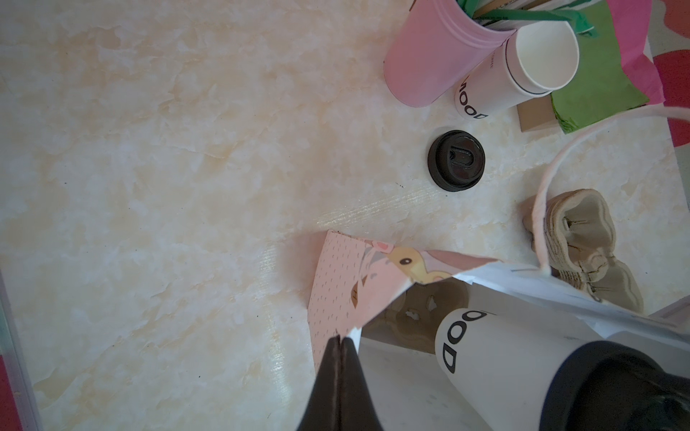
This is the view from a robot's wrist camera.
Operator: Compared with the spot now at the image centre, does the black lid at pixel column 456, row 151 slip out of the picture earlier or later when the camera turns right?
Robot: later
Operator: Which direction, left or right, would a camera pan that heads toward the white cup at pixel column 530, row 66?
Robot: right
